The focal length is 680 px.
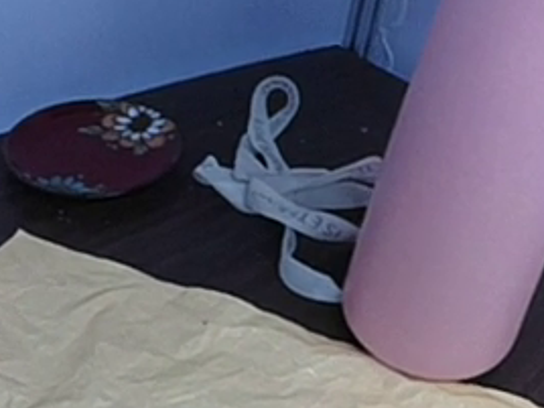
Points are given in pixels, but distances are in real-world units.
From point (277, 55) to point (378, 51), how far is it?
157mm

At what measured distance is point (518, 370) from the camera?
0.435 m

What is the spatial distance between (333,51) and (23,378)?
59.9 cm

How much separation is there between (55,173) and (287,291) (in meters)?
0.224

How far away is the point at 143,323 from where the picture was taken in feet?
1.419

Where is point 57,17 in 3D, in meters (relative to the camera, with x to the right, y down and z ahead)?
(-0.201, -0.173, 0.603)

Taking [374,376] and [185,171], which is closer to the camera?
[374,376]

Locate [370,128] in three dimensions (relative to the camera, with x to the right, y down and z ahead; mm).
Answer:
(100, -78, 698)

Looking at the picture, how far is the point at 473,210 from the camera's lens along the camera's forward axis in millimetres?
346

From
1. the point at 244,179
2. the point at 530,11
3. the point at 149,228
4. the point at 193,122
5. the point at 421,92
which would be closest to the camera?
the point at 530,11

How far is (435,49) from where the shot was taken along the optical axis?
0.336m

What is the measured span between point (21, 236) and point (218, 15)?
357mm

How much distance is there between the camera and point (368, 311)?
416mm

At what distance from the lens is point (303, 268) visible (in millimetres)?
477

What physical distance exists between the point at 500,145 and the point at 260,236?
0.241m

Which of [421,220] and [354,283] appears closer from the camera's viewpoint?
[421,220]

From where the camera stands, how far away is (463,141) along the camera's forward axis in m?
0.333

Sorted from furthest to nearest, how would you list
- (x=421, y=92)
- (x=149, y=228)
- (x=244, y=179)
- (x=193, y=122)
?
1. (x=193, y=122)
2. (x=244, y=179)
3. (x=149, y=228)
4. (x=421, y=92)

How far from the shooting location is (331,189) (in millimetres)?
569

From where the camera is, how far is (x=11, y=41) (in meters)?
0.582

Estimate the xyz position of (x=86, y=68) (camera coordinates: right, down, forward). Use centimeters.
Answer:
(-18.5, -13.4, 65.5)

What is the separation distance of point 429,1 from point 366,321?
21.54 inches
